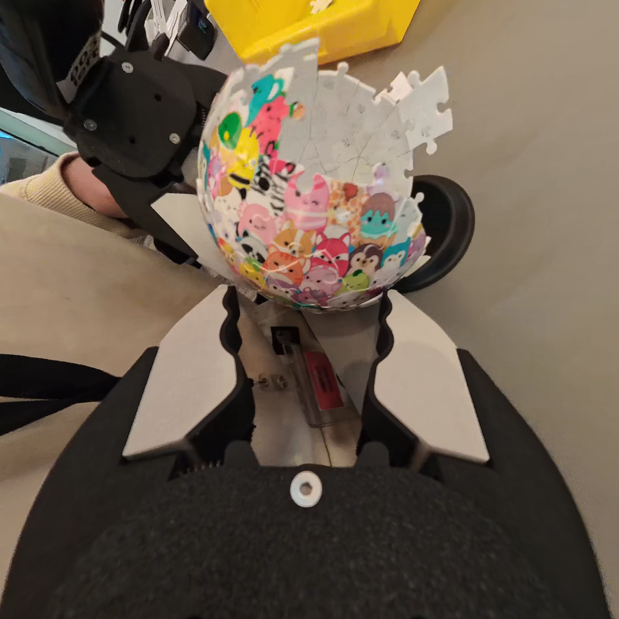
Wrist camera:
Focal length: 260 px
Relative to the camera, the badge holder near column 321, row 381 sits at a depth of twenty-two centimetres.
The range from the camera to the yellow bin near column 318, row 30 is twenty-three centimetres.
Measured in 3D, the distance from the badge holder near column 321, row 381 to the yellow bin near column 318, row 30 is thirty-one centimetres.
